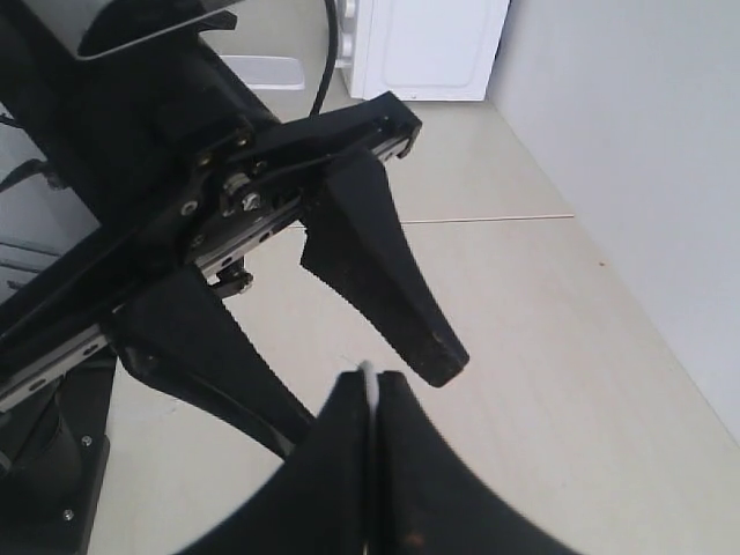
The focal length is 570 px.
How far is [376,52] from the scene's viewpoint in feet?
3.614

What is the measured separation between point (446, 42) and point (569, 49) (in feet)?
0.847

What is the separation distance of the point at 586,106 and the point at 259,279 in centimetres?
57.3

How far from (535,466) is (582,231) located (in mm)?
441

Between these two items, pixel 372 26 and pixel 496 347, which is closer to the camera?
pixel 496 347

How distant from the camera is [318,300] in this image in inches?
30.07

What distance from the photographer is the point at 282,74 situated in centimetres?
110.7

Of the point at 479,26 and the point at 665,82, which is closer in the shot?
the point at 665,82

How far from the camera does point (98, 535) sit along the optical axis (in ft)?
1.720

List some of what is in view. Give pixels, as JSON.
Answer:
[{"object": "cable", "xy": [368, 372]}]

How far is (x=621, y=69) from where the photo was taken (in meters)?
0.814

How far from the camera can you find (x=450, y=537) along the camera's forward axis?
64mm

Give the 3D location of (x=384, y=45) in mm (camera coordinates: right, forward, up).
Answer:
(31, 1094, 400)

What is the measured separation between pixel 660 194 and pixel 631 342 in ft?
0.653

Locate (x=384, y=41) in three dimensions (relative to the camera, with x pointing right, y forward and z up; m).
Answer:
(0.031, 1.087, 0.406)

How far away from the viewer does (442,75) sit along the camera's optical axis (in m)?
1.156

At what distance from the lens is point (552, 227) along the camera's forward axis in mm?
931

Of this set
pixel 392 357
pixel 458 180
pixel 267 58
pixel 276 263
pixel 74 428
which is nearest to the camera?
pixel 74 428
